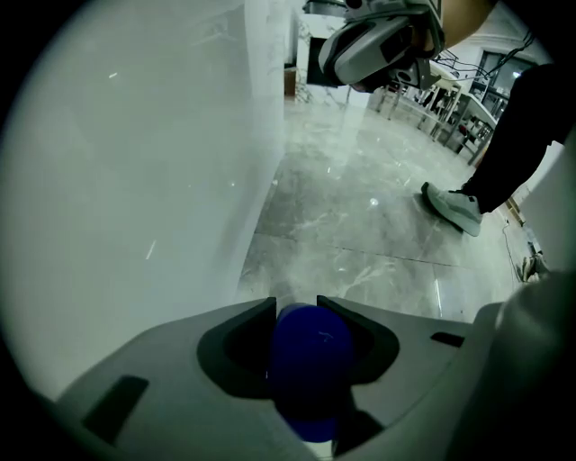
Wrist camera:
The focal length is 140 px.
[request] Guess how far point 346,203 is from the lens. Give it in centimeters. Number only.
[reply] 32.9
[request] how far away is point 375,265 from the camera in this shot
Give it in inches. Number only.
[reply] 10.0
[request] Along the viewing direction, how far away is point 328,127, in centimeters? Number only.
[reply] 59.8
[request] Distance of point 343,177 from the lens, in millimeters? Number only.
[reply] 379
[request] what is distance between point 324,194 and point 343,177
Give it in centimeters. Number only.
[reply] 10.5
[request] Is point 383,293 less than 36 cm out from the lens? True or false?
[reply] true
